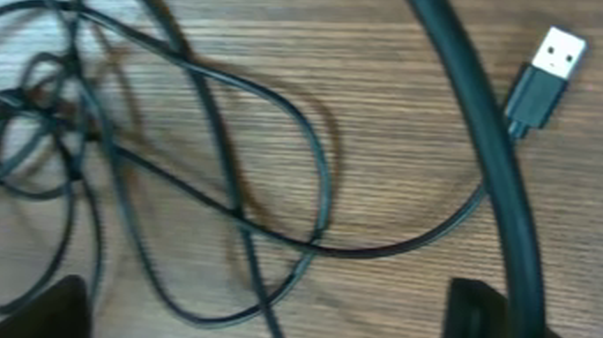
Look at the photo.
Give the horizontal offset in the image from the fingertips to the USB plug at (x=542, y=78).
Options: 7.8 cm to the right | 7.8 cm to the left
7.8 cm to the right
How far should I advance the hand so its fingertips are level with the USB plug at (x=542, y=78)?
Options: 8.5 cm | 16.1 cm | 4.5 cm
8.5 cm
